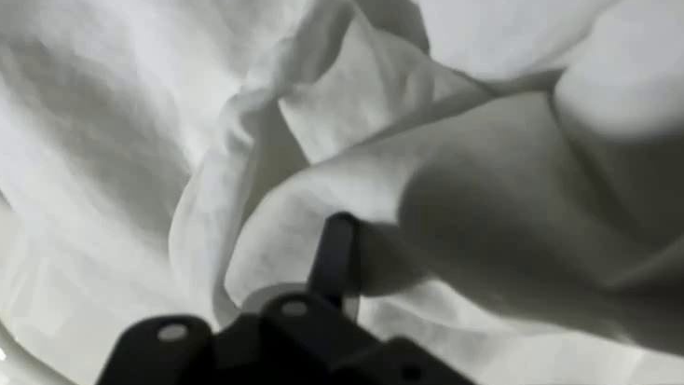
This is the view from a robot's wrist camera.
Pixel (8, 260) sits 35 cm from the camera.
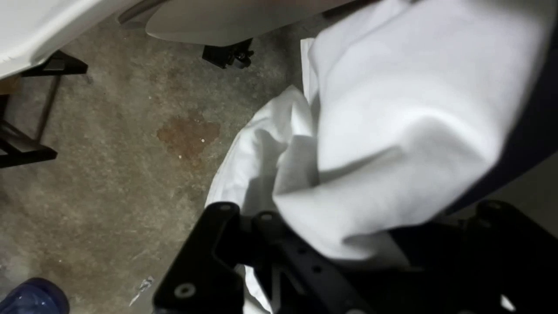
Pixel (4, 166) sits 115 cm from the camera.
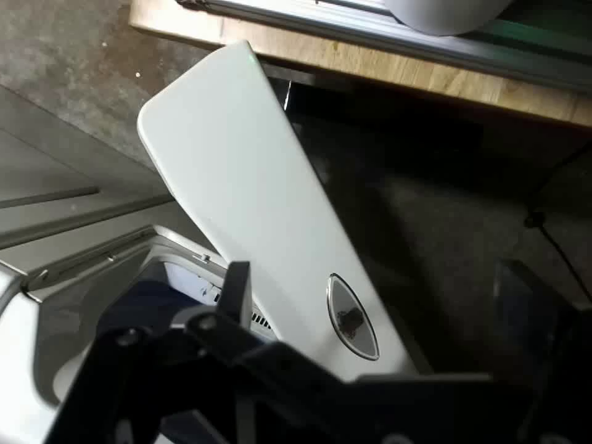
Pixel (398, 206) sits 127 cm from the camera.
